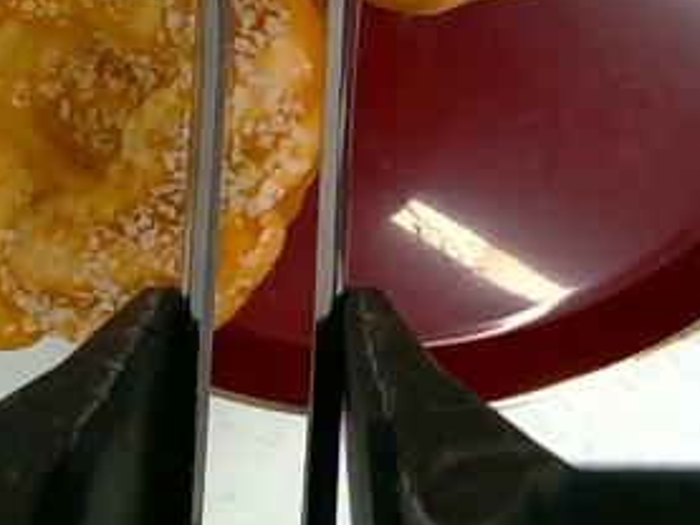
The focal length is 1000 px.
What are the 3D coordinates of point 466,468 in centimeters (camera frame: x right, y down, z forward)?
(0.9, 1.6, 8.2)

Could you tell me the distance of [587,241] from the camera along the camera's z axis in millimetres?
286

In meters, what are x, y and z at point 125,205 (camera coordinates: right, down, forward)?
(-0.049, -0.012, 0.211)

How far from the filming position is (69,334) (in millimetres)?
223

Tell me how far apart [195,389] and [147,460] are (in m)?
0.031

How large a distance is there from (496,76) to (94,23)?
118 mm

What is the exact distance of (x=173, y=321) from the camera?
13.1 centimetres

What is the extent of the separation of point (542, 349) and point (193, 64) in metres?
0.146

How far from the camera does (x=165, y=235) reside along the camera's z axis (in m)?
0.209

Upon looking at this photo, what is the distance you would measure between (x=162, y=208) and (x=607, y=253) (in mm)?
137

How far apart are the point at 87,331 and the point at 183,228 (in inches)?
1.34

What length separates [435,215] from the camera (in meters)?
0.289

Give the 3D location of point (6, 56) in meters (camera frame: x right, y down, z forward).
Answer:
(-0.077, -0.046, 0.217)

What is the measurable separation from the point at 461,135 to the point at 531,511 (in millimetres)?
248

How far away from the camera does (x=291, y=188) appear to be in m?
0.214

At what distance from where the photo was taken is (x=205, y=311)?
14.9cm

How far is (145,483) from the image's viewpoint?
0.110 metres

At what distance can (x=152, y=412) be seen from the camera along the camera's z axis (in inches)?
4.45
